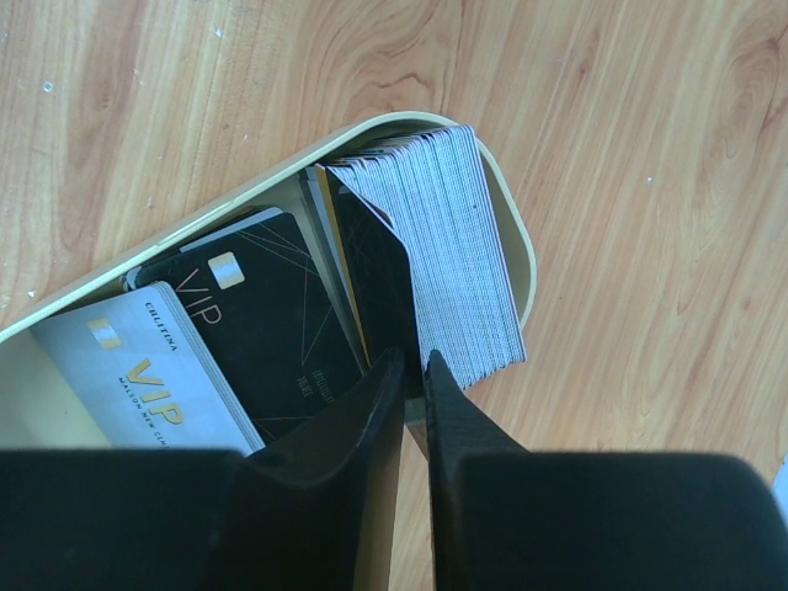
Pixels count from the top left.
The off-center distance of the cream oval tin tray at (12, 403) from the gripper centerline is 135mm to the left.
